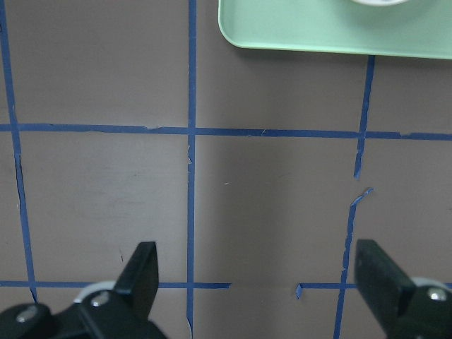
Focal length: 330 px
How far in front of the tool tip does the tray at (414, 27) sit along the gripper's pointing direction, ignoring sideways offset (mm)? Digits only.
321
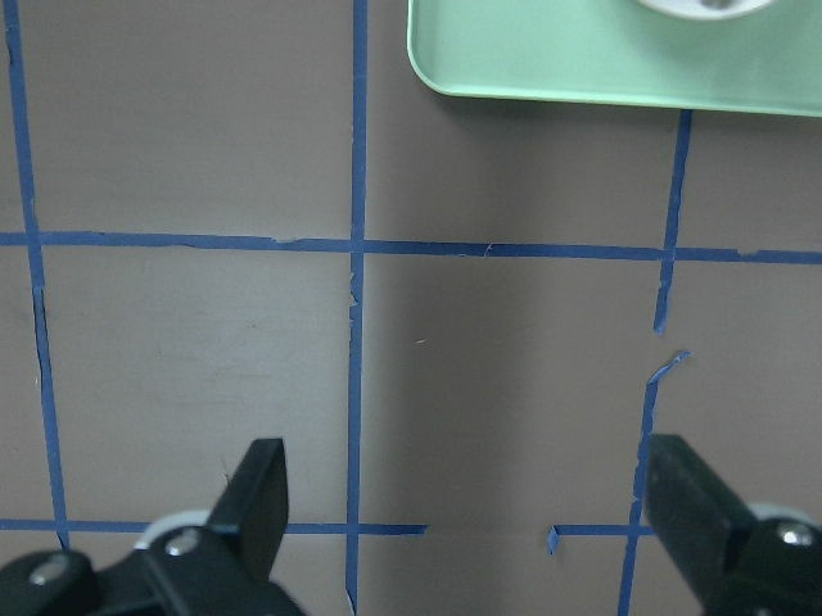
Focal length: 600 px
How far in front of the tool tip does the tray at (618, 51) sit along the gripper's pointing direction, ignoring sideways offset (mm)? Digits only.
312
